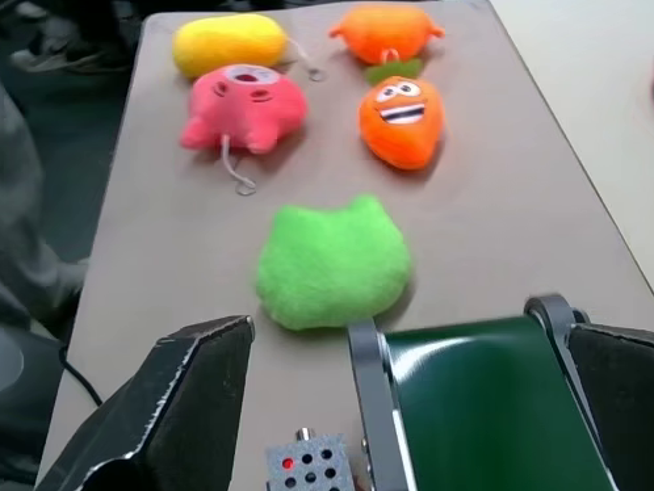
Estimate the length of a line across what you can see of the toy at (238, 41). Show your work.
True span ≈ 10.7 cm
Edges: (172, 53), (286, 33)
Span in the image = √((286 − 172)² + (53 − 33)²) = 116 px
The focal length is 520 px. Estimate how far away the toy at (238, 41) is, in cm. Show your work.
Depth = focal length × true span / span in the image = 520 × 10.7 / 116 = 48.0 cm
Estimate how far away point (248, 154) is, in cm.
43.0
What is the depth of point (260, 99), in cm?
40.5
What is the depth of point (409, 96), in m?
0.406
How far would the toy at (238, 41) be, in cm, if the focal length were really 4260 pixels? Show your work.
Depth = focal length × true span / span in the image = 4260 × 10.7 / 116 = 392.9 cm
